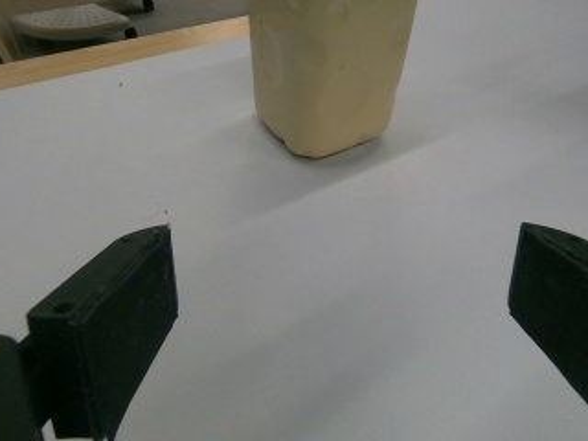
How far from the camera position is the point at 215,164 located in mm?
271

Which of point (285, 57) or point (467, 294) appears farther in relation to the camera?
point (285, 57)

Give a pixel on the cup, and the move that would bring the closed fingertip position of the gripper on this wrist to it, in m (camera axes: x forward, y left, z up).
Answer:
(329, 70), offset (0.108, -0.008, 0.091)

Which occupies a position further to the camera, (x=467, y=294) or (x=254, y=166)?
(x=254, y=166)

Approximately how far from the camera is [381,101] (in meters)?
0.260

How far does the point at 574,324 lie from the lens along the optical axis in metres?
0.073

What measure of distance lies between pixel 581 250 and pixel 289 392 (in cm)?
13.2

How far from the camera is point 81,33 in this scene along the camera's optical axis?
155.5 cm

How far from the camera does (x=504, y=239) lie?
0.231m

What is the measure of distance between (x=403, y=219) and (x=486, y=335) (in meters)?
0.080

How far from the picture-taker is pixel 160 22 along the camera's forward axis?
1833 mm

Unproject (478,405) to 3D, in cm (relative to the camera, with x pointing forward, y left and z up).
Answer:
(16.8, -7.9, -7.9)

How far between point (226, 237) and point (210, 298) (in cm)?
4.0

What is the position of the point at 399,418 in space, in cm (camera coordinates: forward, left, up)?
(16.5, -4.4, -8.2)

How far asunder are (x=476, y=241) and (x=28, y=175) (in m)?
0.283

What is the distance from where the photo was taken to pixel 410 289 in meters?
0.207

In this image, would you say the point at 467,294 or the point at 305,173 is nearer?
the point at 467,294

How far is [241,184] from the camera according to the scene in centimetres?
25.8
